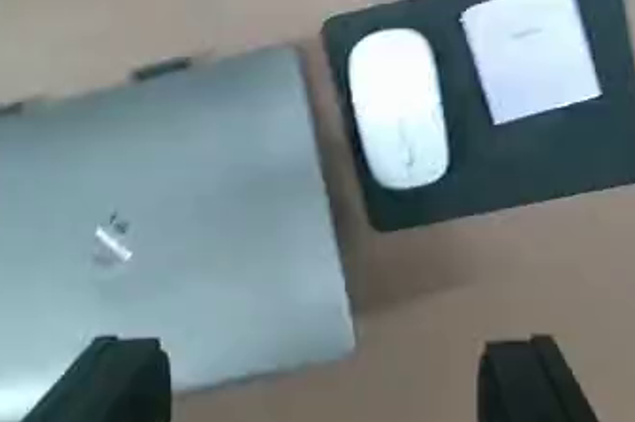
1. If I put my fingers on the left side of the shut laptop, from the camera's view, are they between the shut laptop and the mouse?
no
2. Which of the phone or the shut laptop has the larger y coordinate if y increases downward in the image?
the shut laptop
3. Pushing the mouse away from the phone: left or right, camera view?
left
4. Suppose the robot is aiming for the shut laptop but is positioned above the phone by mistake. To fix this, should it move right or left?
left
